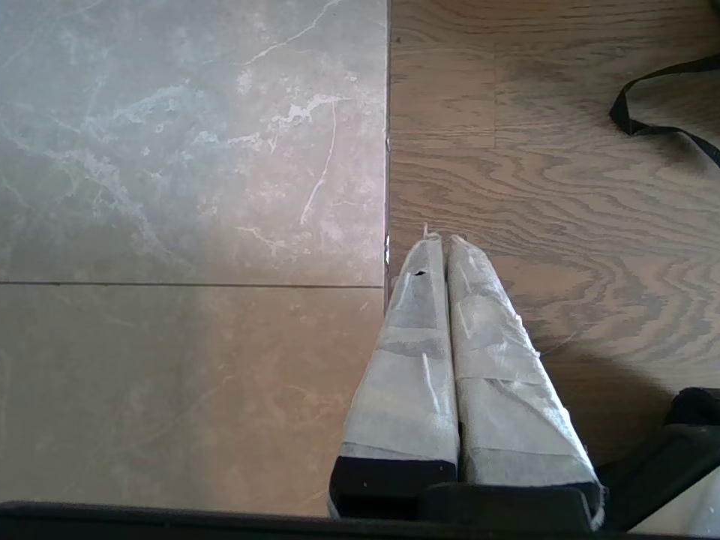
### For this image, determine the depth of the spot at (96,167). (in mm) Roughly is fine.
629

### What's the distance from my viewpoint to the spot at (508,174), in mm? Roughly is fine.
578

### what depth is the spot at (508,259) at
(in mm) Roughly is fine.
577

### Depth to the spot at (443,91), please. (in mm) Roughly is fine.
587

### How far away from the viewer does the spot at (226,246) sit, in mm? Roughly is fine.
609

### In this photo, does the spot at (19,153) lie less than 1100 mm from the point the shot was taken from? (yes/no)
Yes

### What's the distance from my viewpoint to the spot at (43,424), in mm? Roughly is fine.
641

